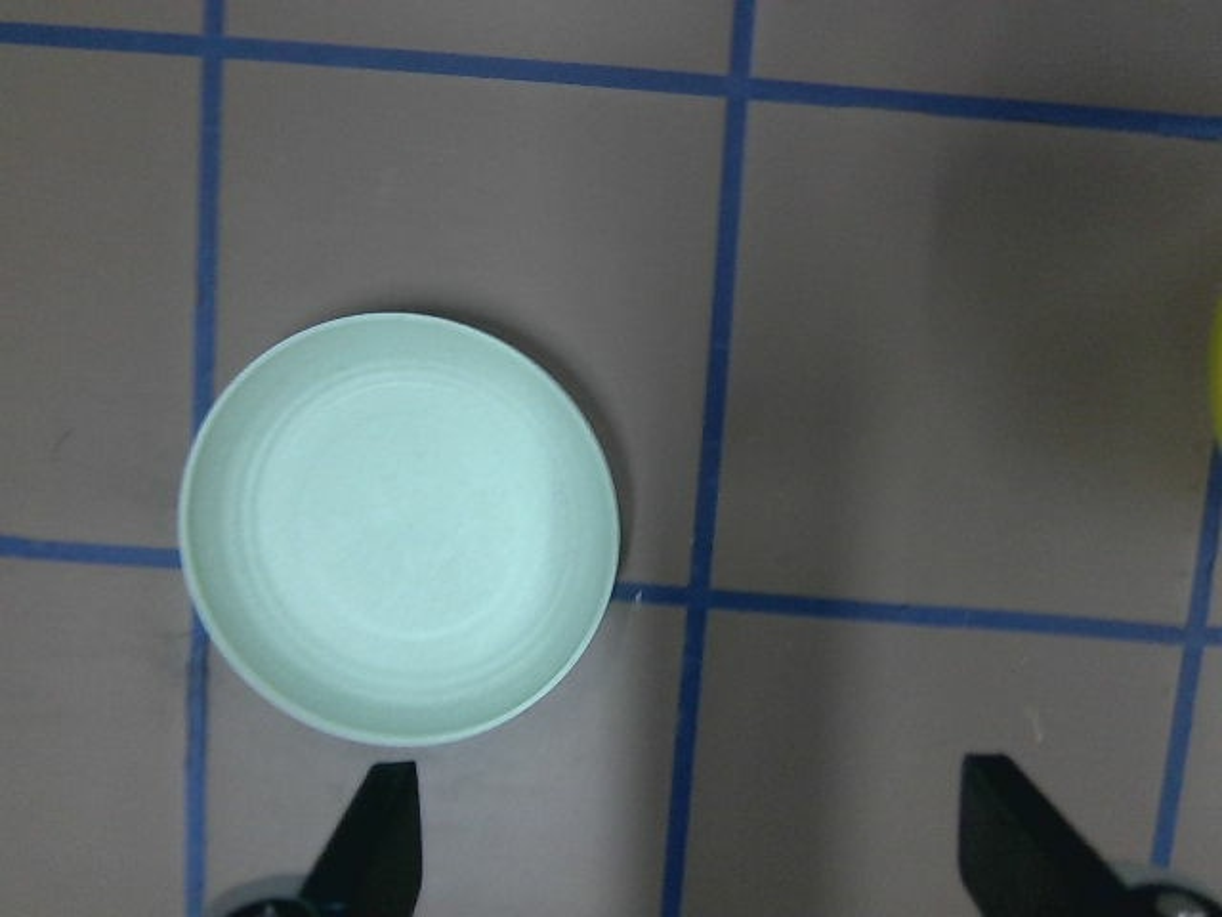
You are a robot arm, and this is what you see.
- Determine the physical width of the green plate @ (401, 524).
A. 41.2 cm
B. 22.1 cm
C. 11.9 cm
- B
